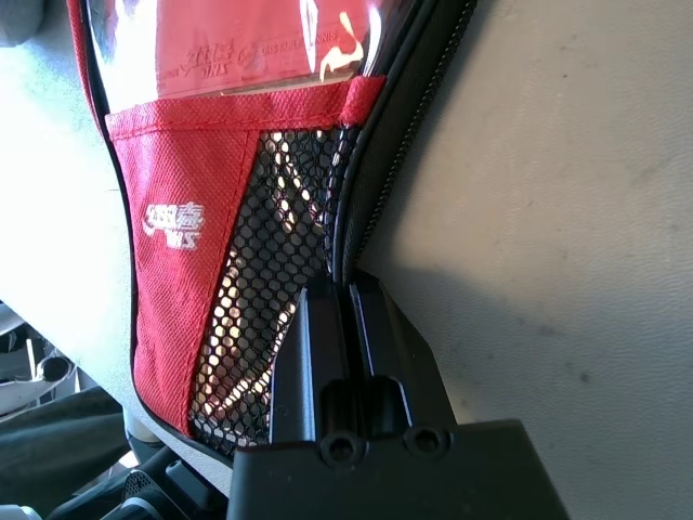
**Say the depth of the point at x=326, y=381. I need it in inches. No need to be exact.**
Roughly 3 inches from the viewpoint.

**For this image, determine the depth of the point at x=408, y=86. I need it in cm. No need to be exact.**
Its depth is about 11 centimeters.

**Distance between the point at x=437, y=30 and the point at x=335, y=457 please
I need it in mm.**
It comes to 105 millimeters.

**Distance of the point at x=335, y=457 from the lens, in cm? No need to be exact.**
The point at x=335, y=457 sits about 6 centimeters away.

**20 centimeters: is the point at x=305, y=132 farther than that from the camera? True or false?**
false

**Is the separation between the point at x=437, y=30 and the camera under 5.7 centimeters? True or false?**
false

